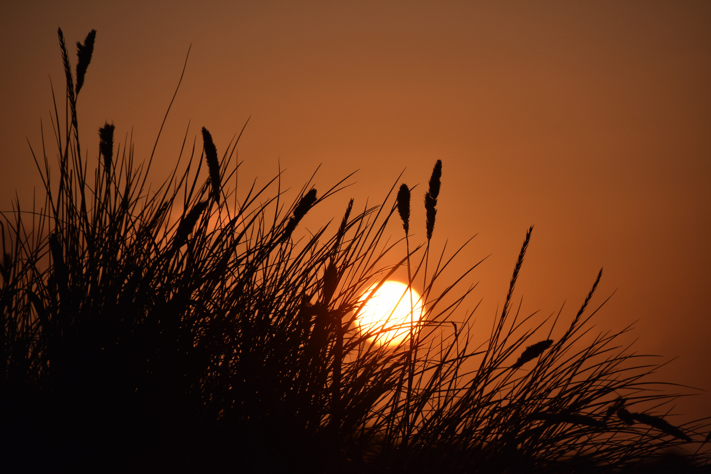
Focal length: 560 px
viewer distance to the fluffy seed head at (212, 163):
104.7 cm
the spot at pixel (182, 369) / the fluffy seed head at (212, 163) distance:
37.3 cm
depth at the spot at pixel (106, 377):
90.0 cm
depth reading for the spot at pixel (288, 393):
97.5 cm
